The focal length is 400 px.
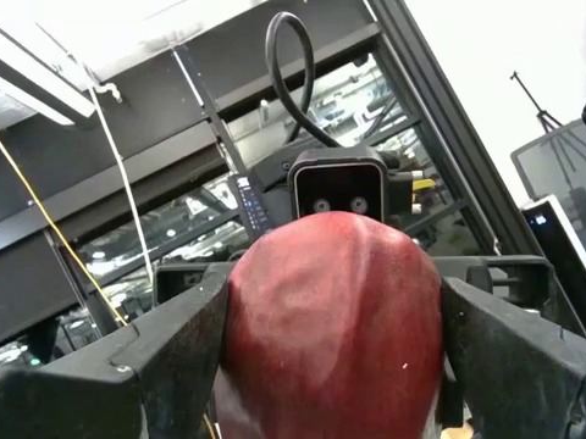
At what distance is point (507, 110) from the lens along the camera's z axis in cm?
329.8

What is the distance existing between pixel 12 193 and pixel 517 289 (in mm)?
3459

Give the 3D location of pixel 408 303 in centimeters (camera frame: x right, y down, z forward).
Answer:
(2.6, 1.9, 8.9)

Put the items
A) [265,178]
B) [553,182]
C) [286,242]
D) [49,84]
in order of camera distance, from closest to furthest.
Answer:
[286,242]
[265,178]
[49,84]
[553,182]

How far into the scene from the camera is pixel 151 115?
3051mm

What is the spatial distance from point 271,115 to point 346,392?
11.153 ft

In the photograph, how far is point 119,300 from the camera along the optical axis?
313.6 cm

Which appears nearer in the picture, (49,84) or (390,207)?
(390,207)

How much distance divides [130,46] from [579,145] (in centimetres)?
312.6

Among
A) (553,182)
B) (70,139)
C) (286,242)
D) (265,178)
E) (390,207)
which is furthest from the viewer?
(70,139)

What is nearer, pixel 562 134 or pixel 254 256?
pixel 254 256

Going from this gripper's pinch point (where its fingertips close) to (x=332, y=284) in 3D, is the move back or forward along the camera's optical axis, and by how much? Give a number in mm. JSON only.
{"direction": "back", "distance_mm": 21}

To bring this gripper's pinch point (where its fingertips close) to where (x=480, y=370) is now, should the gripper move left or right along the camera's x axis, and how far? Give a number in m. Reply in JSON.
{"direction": "right", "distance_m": 0.028}

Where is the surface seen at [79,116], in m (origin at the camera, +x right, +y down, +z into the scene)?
(-1.020, -0.494, 1.906)

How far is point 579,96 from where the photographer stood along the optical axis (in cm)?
300.7

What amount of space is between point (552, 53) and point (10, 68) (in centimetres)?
360.2

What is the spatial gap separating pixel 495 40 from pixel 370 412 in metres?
3.992

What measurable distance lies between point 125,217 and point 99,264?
0.450 m

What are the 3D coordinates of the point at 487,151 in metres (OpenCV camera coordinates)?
(0.272, -0.094, 0.544)

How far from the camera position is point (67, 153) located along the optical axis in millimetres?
2942

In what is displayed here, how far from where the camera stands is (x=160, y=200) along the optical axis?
3.177 m

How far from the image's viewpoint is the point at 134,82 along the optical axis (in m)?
3.069

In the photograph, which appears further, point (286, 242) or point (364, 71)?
point (364, 71)

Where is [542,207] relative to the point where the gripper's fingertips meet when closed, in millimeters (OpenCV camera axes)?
(1034, -69, 1515)

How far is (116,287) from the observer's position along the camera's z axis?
314.3cm

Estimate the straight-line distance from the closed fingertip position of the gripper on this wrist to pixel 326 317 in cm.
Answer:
2.4

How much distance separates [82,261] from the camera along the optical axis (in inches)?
121.38
